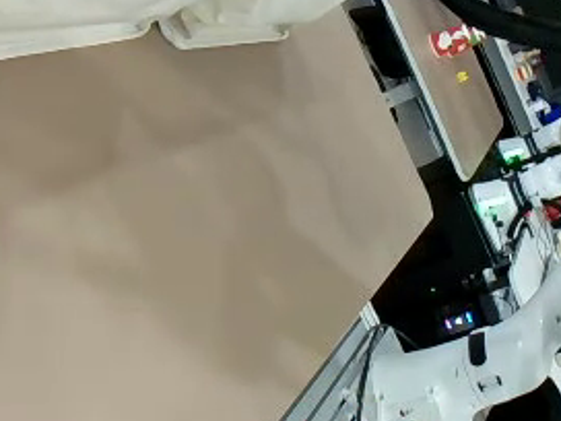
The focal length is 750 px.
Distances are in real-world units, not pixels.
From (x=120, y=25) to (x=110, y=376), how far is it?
0.271 metres

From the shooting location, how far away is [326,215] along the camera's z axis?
0.812 meters

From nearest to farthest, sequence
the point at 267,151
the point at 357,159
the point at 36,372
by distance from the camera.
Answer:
the point at 36,372, the point at 267,151, the point at 357,159

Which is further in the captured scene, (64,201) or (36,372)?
(64,201)

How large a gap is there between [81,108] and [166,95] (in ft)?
0.380

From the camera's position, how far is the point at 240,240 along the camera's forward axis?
638 mm

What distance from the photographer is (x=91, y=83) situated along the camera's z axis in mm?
539

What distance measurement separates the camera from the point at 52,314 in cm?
42.3

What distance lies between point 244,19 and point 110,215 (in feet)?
0.893

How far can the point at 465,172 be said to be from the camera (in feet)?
6.667

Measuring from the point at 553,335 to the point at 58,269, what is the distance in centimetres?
73.4

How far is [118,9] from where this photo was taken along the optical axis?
49.9cm

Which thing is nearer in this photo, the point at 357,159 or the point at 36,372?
the point at 36,372

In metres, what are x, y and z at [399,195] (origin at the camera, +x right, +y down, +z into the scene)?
(0.169, -0.023, 1.063)

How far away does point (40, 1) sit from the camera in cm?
40.3

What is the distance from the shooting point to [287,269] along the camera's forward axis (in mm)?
688

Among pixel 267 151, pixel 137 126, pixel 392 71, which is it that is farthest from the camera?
pixel 392 71

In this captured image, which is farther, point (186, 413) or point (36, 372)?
point (186, 413)

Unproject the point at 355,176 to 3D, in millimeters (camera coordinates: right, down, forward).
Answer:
(93, -43, 931)

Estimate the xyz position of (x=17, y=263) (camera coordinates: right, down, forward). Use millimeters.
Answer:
(-153, 29, 416)

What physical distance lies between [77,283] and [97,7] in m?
0.178

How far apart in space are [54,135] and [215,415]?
0.222 metres

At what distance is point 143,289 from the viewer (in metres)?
0.505
